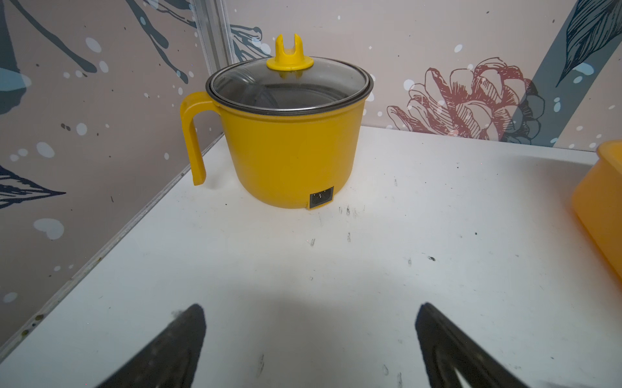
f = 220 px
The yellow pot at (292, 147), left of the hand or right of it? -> left
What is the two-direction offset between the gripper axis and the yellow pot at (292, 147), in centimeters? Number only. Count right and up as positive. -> -2, 3
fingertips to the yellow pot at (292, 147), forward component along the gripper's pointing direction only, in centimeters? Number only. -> 13
